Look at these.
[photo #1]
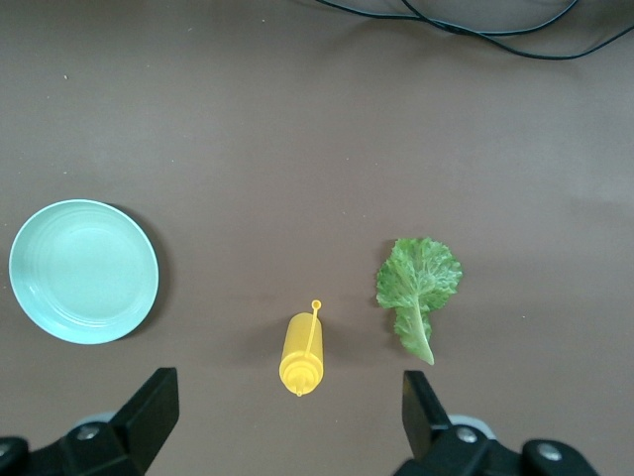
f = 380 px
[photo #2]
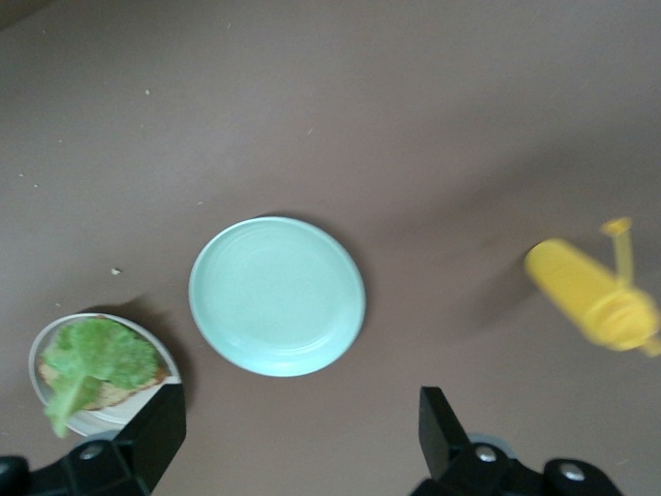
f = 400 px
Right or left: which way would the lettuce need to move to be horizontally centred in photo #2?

Right

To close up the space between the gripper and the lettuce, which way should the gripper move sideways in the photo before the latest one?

Right

